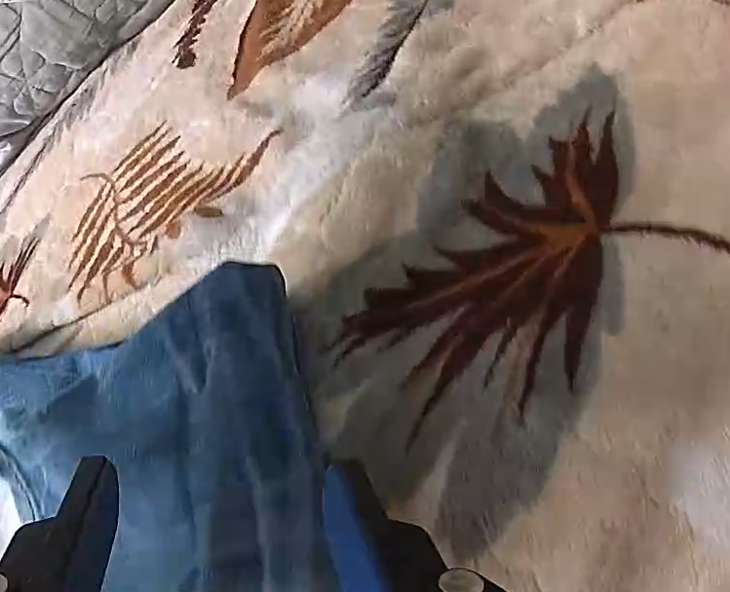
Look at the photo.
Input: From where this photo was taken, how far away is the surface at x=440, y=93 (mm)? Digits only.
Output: 230
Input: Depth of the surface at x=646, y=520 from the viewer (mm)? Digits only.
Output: 128
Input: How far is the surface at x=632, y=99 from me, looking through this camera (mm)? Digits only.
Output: 189
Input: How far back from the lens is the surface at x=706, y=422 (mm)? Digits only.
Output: 131
